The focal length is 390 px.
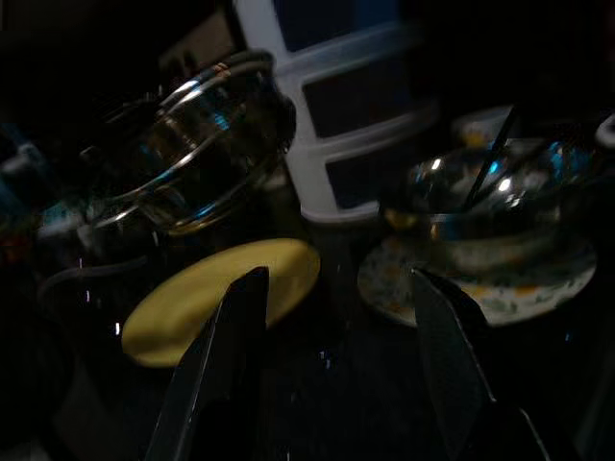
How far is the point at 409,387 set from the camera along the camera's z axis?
24.2 centimetres

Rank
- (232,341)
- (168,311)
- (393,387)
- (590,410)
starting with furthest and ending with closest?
(168,311), (393,387), (590,410), (232,341)

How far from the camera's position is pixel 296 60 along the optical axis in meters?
0.459

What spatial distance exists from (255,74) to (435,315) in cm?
20.1

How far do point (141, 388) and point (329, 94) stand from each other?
370 mm

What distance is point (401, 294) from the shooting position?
0.323 metres

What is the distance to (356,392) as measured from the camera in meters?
0.252

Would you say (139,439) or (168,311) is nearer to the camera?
(139,439)

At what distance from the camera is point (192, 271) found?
0.491 meters

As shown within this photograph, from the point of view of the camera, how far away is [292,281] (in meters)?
0.393

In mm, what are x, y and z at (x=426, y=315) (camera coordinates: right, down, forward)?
(29, 22, 95)

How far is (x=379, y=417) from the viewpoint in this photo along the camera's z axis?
0.228 meters

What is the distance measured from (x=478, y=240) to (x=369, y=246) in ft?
0.581

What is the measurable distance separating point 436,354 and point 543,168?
289 millimetres

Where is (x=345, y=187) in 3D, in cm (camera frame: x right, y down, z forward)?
(5.0, -5.0, 50.4)

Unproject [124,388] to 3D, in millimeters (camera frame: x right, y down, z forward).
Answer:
(-164, 145, 343)

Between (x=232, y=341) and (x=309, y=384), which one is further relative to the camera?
(x=309, y=384)

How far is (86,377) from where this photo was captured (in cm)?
38.1

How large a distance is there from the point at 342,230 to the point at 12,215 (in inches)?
13.78

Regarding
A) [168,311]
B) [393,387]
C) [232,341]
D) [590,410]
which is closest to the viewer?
[232,341]

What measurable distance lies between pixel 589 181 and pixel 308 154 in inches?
12.60

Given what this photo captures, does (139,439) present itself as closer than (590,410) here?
No

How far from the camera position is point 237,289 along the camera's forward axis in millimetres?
89
